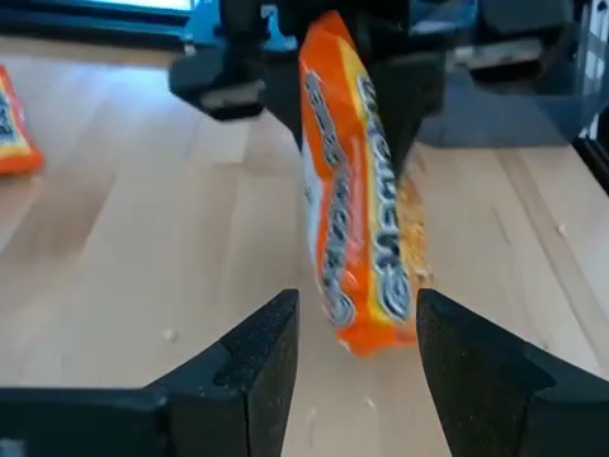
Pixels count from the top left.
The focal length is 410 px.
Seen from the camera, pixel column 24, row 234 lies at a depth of 28 cm.
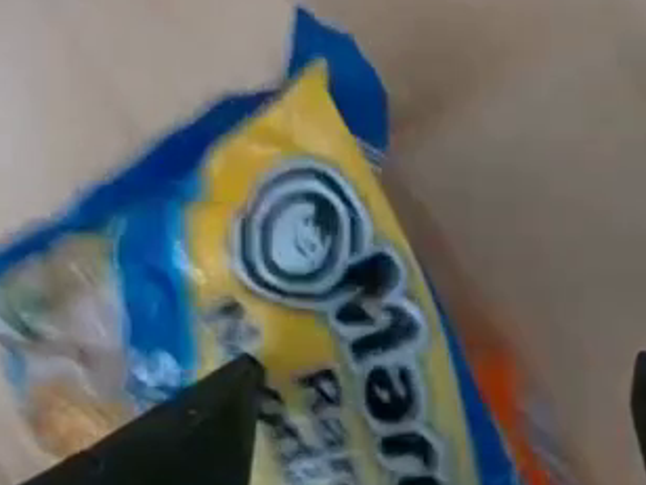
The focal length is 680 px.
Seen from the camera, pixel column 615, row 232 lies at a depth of 12 cm.
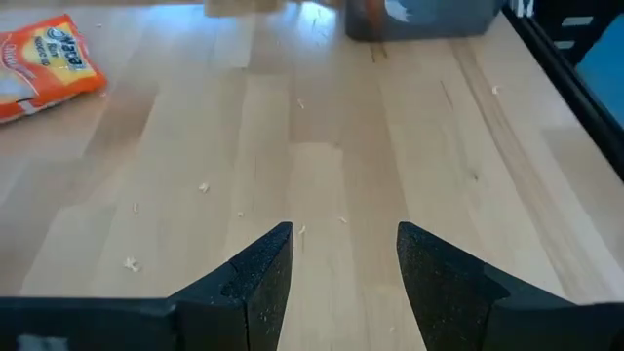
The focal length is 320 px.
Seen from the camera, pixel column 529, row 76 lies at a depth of 35 cm.
